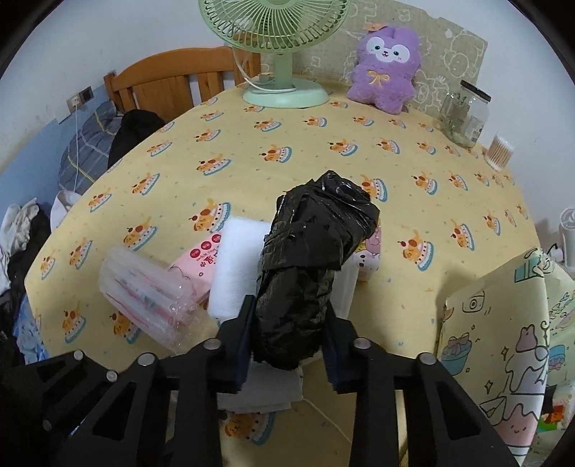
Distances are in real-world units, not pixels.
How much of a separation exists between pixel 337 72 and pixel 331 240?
56.0 centimetres

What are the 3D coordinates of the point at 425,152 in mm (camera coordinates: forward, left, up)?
(277, -220, 149)

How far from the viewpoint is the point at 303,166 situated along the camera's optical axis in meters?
0.23

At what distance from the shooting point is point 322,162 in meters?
0.24

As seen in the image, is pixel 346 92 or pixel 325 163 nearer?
pixel 325 163

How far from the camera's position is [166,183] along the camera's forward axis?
220mm

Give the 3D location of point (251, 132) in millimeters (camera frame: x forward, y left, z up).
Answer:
(279, 48, 160)

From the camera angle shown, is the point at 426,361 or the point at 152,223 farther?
the point at 152,223

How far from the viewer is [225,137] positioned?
0.897 feet

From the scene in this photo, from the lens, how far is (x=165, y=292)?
118mm

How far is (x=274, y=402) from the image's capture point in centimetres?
9.6

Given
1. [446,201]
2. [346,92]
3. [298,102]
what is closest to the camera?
[446,201]

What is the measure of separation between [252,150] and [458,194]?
0.28 m

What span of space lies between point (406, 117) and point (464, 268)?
35.9 centimetres

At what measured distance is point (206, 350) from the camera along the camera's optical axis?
0.236 ft

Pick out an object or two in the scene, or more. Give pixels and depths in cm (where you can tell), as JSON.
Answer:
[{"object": "printed cushion", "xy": [503, 323]}, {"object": "black plastic-wrapped roll", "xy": [309, 265], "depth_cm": 8.0}, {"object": "pink packet", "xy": [201, 258], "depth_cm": 15.8}, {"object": "white foam block", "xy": [237, 265], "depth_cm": 12.8}]

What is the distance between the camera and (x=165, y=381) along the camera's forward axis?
0.06 m

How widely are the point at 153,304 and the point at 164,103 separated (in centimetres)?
93.5
